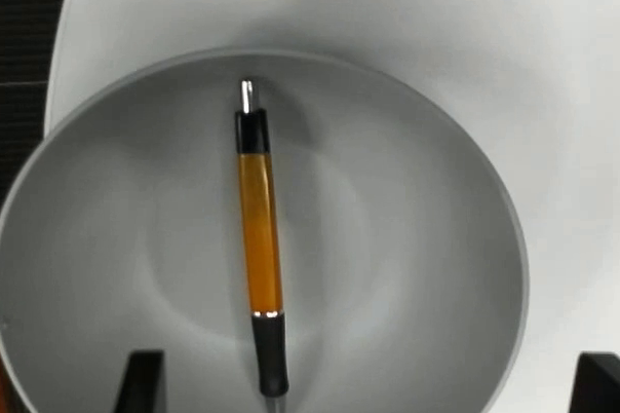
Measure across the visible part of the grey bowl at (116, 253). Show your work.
Physical size ≈ 16.6 cm
Edges: (17, 178), (510, 362)
Size in the image = √((510 - 17)² + (362 - 178)²) = 526 px
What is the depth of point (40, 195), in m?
0.236
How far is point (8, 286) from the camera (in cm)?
24.4
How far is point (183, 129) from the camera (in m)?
0.268
